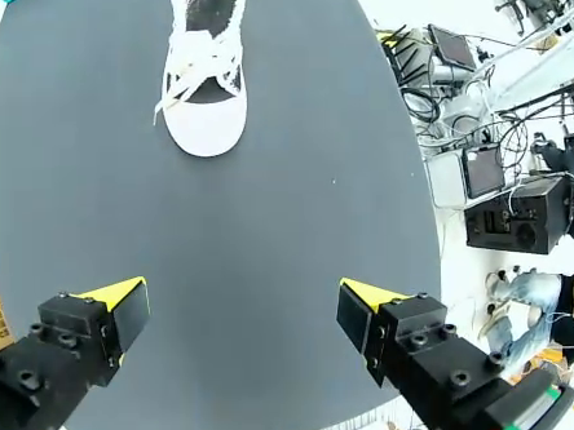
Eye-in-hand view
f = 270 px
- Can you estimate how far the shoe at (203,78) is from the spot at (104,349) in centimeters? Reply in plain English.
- The Euclidean distance from the spot at (104,349) to the shoe at (203,78) measures 24 centimeters.
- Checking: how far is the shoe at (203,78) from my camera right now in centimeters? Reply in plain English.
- The distance from the camera to the shoe at (203,78) comes out to 23 centimeters.
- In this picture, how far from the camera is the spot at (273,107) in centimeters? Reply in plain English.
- From the lens, the spot at (273,107) is about 32 centimeters away.
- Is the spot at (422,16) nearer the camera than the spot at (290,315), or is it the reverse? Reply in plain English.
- Between the spot at (422,16) and the spot at (290,315), the one more in the foreground is the spot at (290,315).
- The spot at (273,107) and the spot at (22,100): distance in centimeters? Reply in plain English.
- As the crow flies, the spot at (273,107) to the spot at (22,100) is 40 centimeters.
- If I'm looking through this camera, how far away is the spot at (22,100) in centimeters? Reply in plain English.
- The distance between the lens and the spot at (22,100) is 24 centimeters.
